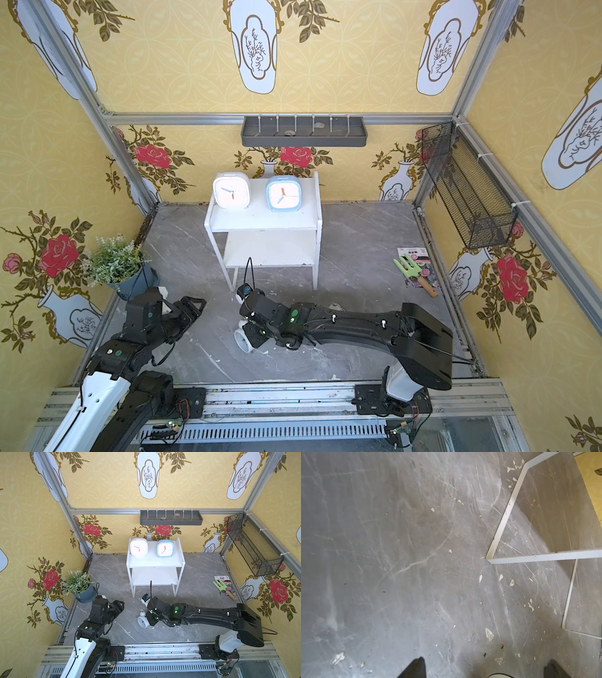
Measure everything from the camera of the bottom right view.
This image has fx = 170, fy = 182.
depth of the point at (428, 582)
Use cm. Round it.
20

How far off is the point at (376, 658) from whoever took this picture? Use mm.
174

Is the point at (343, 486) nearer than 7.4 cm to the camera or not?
Nope

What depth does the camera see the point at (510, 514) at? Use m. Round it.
0.28

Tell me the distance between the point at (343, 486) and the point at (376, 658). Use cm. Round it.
15

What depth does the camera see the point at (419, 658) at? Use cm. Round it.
10

